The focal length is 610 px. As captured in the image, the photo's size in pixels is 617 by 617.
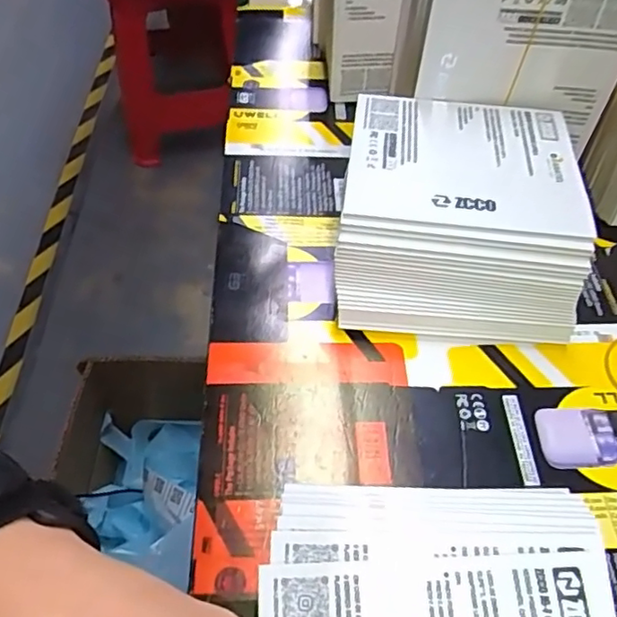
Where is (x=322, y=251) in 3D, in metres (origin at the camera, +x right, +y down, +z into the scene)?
(0.008, -0.034, 0.361)

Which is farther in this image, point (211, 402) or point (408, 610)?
point (211, 402)

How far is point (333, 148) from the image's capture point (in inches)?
16.53

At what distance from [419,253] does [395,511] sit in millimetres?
125

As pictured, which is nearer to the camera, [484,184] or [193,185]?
[484,184]

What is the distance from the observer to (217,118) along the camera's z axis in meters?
1.517

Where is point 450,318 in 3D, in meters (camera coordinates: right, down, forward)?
(0.073, 0.005, 0.315)

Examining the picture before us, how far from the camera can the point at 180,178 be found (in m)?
1.587

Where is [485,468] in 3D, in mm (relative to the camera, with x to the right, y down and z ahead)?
(81, 74, 281)

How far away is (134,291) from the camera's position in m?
1.358

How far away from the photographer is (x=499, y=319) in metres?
0.313

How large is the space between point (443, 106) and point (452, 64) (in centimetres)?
2.4

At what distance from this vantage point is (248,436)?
0.286 metres

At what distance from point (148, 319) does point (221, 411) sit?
3.535 ft

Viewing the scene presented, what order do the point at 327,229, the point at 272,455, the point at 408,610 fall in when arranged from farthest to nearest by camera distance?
1. the point at 327,229
2. the point at 272,455
3. the point at 408,610

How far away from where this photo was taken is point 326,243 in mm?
367

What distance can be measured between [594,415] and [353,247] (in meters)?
0.142

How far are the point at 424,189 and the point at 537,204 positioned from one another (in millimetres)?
56

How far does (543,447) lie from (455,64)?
8.56 inches

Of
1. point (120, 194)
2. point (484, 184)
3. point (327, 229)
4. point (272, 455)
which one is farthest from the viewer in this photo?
point (120, 194)

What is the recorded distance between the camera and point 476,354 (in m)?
0.319

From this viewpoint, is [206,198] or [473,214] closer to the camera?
[473,214]

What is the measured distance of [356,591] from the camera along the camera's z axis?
0.215 meters
